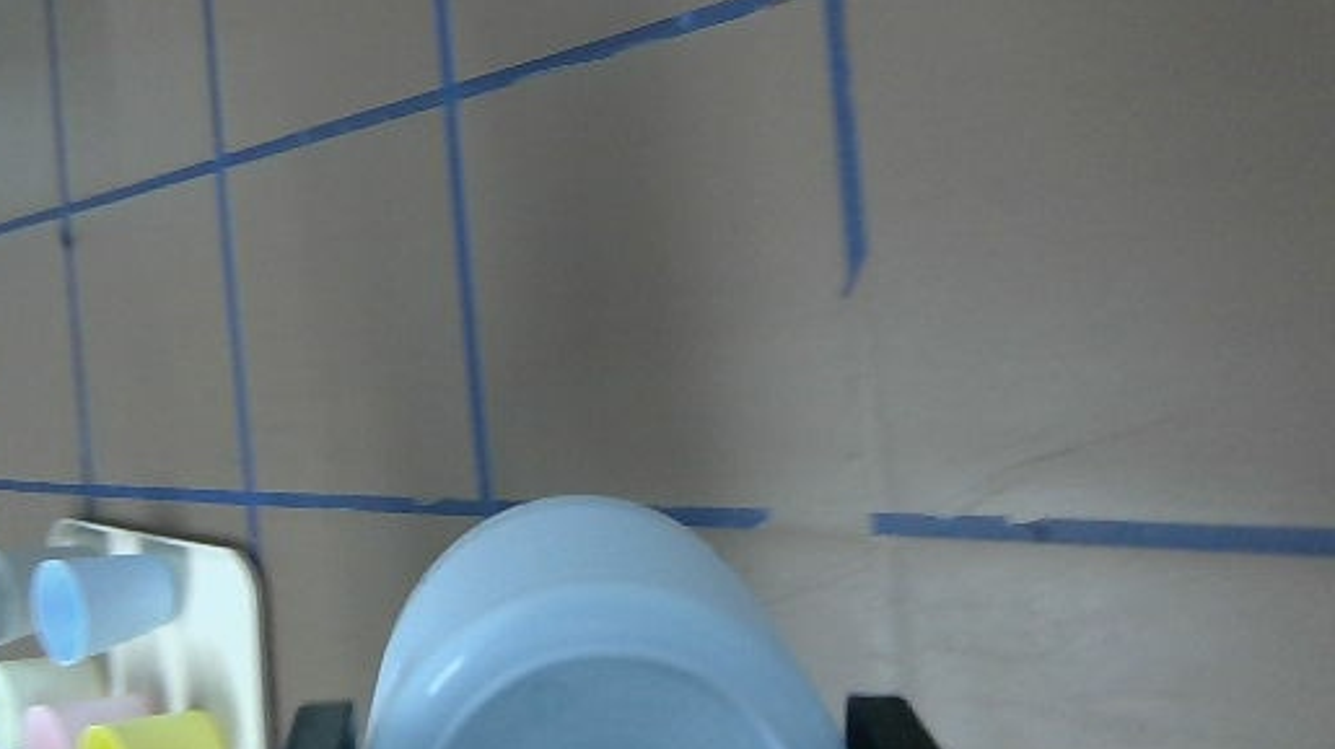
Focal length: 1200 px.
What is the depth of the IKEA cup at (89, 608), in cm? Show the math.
Physical size ≈ 10.7 cm
Opposite edges: (32, 615), (179, 599)
Apparent size = √((179 − 32)² + (615 − 599)²) = 148 px
Depth = focal length × physical size ÷ apparent size = 1200 × 10.7 ÷ 148 = 86.8 cm
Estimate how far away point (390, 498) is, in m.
0.740
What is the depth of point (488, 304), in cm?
67.1
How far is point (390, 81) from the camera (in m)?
0.722
